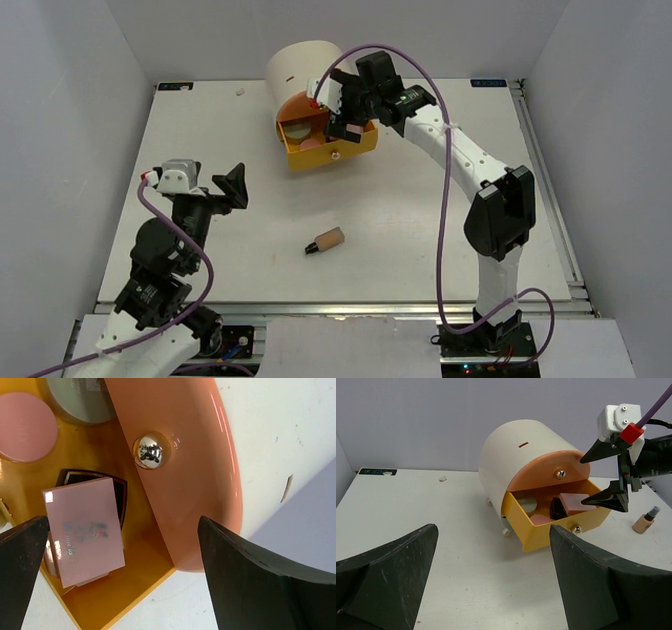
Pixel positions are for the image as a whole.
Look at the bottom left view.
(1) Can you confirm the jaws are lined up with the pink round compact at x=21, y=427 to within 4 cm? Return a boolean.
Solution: False
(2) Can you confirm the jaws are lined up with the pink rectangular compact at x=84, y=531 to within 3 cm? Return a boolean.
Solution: False
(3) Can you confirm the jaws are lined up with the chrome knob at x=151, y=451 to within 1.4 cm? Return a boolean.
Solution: False
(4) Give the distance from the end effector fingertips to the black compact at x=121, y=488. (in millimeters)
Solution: About 102 mm from the black compact at x=121, y=488.
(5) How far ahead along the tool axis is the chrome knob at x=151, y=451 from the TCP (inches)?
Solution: Approximately 1.2 in.
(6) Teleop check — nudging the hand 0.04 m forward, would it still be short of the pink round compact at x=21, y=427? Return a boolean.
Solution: True
